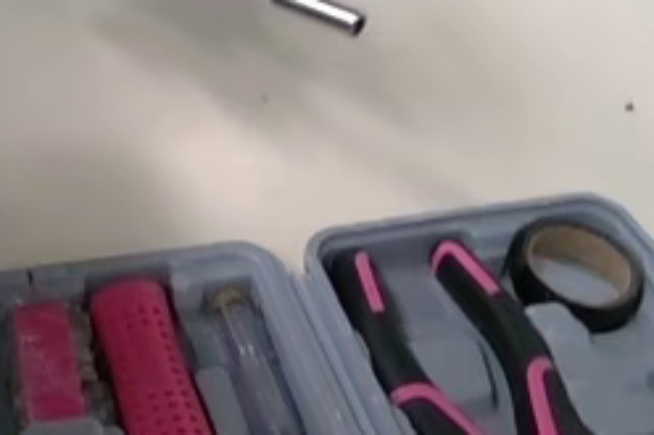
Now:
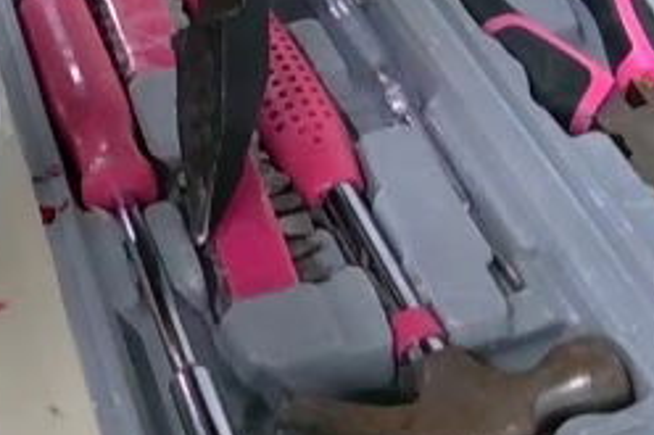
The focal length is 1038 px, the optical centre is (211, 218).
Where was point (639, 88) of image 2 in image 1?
out of view
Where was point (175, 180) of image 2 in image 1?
out of view
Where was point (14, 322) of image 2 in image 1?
out of view
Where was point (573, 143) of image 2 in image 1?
out of view
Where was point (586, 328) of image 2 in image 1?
out of view
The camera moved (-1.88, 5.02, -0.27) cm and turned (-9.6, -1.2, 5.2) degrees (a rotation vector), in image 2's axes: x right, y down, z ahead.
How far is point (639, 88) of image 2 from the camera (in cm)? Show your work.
In image 1: out of view, so can't triangulate
Estimated depth ≈ 27.6 cm
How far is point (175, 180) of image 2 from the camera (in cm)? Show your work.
In image 1: out of view, so can't triangulate
Estimated depth ≈ 25.8 cm
